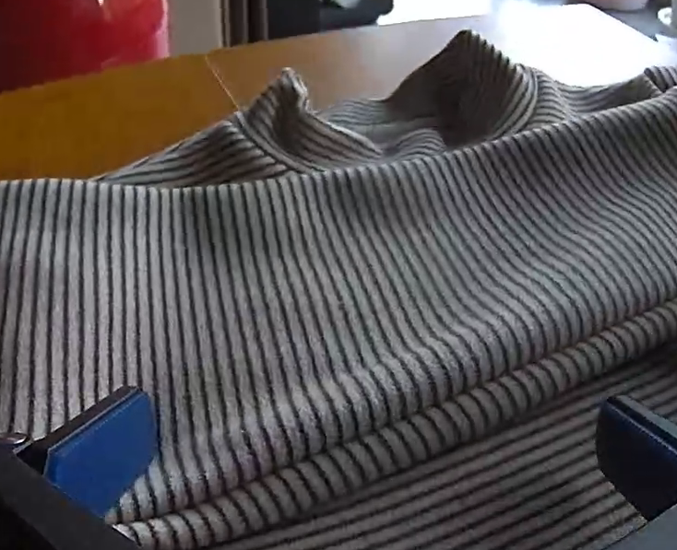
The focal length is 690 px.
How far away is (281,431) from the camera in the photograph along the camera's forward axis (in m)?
0.152

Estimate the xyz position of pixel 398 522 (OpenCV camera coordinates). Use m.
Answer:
(0.013, 0.056, 0.148)

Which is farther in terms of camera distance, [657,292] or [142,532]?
[657,292]

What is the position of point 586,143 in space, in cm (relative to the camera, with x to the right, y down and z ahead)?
(8.2, -4.3, 21.6)

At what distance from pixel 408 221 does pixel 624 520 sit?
10.4 cm

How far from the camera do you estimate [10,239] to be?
177 mm

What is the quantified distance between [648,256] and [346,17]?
1.700m

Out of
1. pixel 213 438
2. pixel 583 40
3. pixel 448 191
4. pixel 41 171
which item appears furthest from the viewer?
pixel 583 40

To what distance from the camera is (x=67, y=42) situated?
46.2 cm

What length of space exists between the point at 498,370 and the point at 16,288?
12.6cm

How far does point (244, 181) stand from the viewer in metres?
0.223

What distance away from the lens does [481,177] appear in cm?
21.0

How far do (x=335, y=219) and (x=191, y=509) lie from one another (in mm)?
95

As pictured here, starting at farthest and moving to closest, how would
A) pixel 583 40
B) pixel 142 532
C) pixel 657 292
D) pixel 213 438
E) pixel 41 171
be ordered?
pixel 583 40, pixel 41 171, pixel 657 292, pixel 213 438, pixel 142 532

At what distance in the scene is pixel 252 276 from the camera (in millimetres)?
187

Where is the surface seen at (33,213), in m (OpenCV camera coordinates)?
(-0.088, -0.017, 0.185)

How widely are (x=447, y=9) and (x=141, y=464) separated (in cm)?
204.3

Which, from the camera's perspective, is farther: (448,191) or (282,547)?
(448,191)

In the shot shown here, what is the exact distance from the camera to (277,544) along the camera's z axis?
14.4cm

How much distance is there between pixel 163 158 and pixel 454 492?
0.479 feet

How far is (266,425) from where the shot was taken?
0.503ft

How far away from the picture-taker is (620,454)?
0.122 m

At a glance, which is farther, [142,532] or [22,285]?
[22,285]
